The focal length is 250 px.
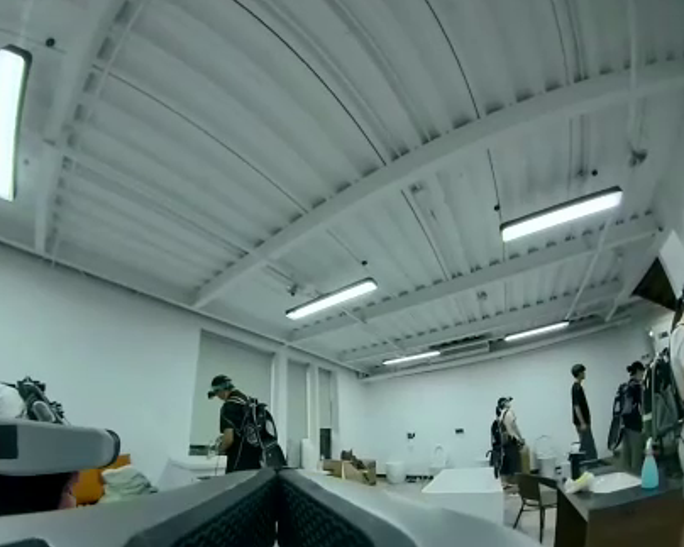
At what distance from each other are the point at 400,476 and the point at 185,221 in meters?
5.90

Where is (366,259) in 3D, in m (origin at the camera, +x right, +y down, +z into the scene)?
(0.267, -0.149, 2.900)

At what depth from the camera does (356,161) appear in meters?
1.92

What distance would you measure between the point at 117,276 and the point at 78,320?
661 mm

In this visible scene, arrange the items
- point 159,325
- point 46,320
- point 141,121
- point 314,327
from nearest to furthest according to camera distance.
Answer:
1. point 141,121
2. point 46,320
3. point 159,325
4. point 314,327

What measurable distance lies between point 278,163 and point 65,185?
1770mm

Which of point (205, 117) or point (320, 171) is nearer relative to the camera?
point (205, 117)

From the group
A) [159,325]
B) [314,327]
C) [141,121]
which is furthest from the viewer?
[314,327]

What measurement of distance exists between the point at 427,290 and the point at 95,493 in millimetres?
4206

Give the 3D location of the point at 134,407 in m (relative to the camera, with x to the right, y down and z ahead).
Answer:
(-2.183, 1.333, 1.900)

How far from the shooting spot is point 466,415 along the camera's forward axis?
4363 mm

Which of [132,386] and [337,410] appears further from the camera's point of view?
[337,410]

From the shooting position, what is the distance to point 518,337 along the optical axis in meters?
4.37

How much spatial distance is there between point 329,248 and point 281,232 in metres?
0.54

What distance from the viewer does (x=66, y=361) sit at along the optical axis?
1.54 meters

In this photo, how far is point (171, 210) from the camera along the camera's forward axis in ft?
6.41

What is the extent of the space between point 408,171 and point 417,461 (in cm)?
519.7

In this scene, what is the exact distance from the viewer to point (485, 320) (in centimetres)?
443.5

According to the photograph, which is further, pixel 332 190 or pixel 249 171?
pixel 332 190

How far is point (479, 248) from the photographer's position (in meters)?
2.87

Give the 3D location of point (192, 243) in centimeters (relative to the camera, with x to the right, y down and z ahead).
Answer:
(-144.0, -36.5, 230.7)

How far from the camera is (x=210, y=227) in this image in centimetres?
217.5

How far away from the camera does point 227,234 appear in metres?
2.27
